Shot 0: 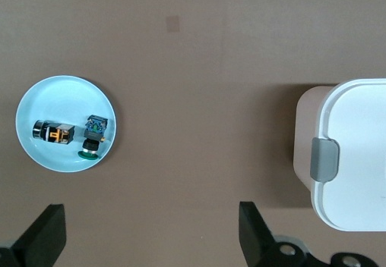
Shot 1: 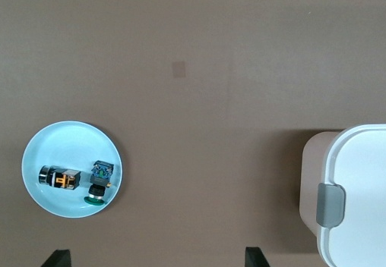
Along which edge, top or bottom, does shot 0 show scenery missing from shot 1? bottom
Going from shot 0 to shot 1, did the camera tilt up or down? up
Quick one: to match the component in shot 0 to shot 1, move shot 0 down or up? down
